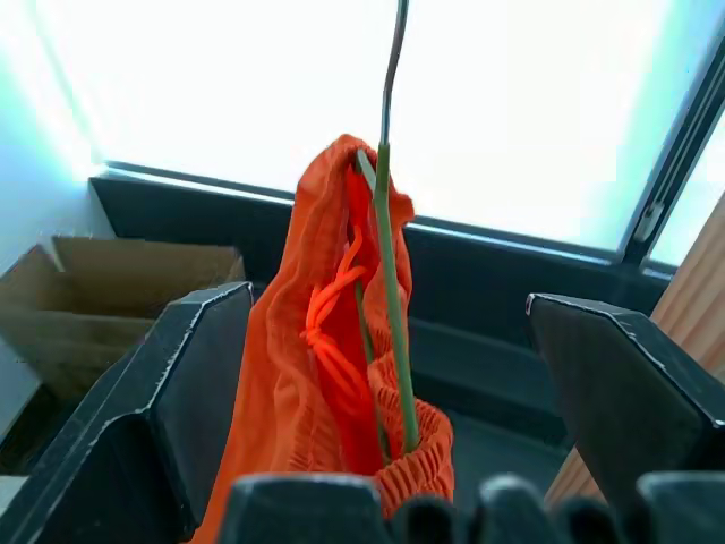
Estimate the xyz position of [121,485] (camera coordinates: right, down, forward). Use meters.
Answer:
(-0.031, 0.028, 0.058)

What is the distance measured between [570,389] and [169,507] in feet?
0.244

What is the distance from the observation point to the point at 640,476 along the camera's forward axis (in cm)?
6.9

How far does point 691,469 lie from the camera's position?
6.1 cm

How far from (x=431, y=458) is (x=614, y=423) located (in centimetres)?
4.2

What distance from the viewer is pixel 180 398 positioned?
0.215 ft

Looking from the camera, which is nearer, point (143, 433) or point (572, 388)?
point (143, 433)

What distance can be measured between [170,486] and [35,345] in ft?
3.190

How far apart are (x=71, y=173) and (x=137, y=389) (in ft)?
4.305

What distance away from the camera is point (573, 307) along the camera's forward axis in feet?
0.288

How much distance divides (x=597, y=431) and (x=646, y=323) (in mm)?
21

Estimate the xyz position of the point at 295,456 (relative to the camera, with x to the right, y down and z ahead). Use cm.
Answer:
(-1.6, 4.8, 11.7)

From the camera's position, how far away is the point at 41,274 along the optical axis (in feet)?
2.877

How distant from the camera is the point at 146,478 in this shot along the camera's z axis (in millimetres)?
61

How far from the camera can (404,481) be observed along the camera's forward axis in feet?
0.309

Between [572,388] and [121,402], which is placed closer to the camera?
[121,402]

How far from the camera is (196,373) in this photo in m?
0.071

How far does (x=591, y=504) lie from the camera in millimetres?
55

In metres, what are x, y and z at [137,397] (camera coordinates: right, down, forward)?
(-0.030, 0.017, 0.060)

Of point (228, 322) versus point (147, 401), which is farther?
point (228, 322)
